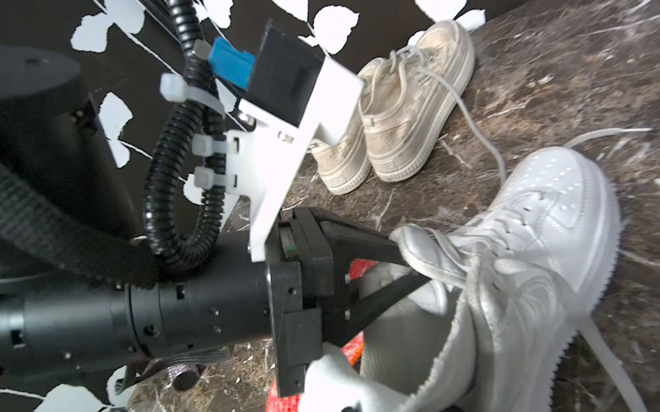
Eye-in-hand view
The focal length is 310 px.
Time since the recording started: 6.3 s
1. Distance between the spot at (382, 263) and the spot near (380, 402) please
It comes to 101 millimetres.
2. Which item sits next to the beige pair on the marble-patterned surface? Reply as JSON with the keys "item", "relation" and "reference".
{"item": "white shoe", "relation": "next to", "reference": "beige shoes"}
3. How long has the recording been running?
6.3 s
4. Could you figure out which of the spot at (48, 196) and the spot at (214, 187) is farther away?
Farther: the spot at (214, 187)
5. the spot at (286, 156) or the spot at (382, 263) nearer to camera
Pretty sure it's the spot at (286, 156).
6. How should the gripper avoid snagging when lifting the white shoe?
Keep clear of the loose laces
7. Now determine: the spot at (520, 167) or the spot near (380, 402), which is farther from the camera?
It's the spot at (520, 167).
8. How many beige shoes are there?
Two beige shoes
